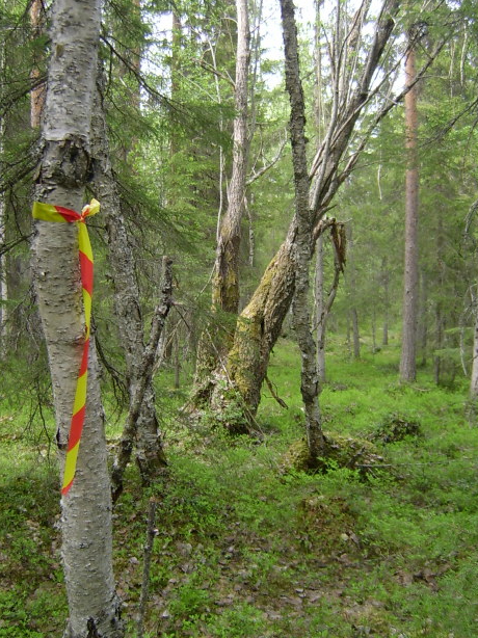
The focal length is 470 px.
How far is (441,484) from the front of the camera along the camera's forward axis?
6713mm

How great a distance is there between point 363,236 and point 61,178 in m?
20.6

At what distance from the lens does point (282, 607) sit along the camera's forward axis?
4.13 metres

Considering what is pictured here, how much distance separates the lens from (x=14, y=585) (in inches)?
158

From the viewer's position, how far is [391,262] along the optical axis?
19.0m

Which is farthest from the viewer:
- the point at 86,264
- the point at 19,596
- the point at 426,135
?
the point at 426,135

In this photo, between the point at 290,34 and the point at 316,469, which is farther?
the point at 316,469

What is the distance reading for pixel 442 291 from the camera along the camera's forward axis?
49.7 ft

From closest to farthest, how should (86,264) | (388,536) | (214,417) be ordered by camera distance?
(86,264) < (388,536) < (214,417)

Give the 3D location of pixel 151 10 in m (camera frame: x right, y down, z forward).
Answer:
(-1.08, -3.79, 5.75)

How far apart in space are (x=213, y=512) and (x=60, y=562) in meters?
1.72

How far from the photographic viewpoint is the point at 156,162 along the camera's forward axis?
39.0ft

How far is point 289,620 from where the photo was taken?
3.92 m

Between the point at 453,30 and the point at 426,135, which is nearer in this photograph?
the point at 453,30

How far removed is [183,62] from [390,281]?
48.7 ft

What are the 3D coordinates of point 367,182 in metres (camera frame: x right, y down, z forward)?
(5.53, -5.89, 20.26)

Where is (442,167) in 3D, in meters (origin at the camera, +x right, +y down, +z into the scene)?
(5.71, -4.25, 13.22)

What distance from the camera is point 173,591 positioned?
4148mm

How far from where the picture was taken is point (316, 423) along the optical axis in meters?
6.34

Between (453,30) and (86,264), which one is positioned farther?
(453,30)

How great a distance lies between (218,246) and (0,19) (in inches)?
204

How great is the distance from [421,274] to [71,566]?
1778cm

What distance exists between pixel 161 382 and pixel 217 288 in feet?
9.47
